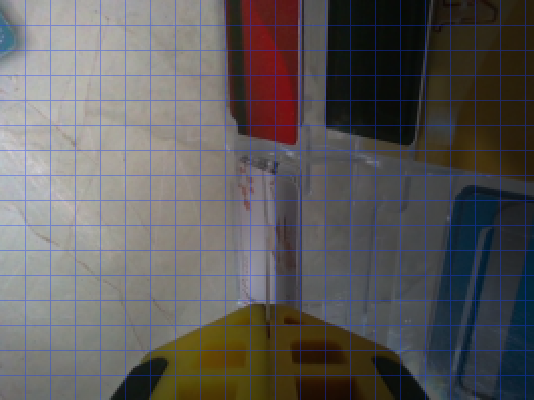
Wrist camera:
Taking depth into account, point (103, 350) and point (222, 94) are 6.5 inches apart.
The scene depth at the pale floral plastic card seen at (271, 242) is 5.4 inches.
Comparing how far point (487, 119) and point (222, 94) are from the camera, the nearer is point (487, 119).
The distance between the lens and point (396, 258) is 7.1 inches.
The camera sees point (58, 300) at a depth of 7.1 inches.
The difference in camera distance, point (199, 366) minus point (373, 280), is -4.7 inches.
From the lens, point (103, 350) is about 7.6 inches away.
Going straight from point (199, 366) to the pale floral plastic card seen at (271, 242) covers 2.9 inches.
